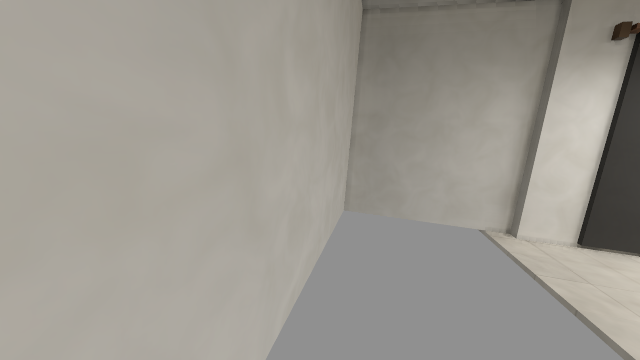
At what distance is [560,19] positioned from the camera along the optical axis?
254.9 centimetres

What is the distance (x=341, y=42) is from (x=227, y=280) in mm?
1976

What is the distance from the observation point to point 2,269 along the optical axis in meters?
0.269

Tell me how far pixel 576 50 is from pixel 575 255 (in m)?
2.165

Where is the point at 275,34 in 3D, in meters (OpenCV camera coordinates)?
(-0.158, -0.518, 0.837)

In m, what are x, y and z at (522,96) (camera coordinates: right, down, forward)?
(2.378, -0.980, 2.762)

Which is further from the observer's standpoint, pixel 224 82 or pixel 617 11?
pixel 617 11

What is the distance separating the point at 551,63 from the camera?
2.610 m

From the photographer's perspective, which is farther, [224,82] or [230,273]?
[230,273]

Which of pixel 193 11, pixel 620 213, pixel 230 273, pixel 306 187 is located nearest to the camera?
pixel 193 11

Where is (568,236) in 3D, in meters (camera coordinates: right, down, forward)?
(2.894, 0.658, 2.739)

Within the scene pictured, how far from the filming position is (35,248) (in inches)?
11.57

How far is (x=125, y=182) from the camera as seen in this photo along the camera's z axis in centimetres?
39.1

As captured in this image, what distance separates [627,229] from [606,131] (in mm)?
1089

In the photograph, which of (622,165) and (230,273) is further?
(622,165)

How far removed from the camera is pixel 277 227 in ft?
3.473

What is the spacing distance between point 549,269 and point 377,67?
9.279 feet

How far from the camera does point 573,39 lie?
2.458 meters

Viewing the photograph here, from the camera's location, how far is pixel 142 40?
39.2cm

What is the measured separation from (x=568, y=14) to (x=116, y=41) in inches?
152.20

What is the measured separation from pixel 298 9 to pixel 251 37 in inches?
18.01

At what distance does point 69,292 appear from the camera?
13.11 inches

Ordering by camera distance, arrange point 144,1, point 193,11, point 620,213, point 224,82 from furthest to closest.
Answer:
point 620,213, point 224,82, point 193,11, point 144,1
